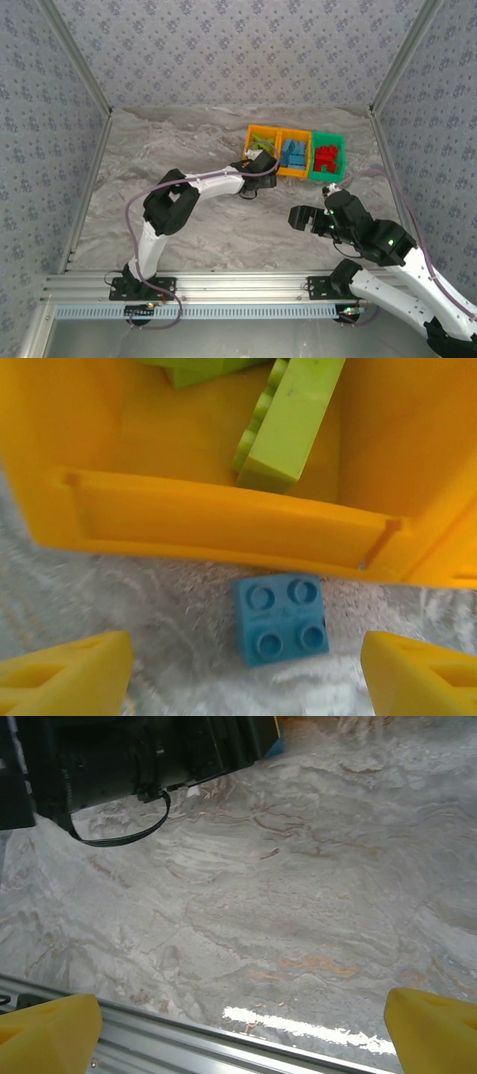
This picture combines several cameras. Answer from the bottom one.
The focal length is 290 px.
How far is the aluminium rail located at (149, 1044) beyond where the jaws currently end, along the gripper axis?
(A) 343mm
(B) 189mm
B
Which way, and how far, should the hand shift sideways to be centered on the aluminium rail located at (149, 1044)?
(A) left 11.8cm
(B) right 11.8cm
A
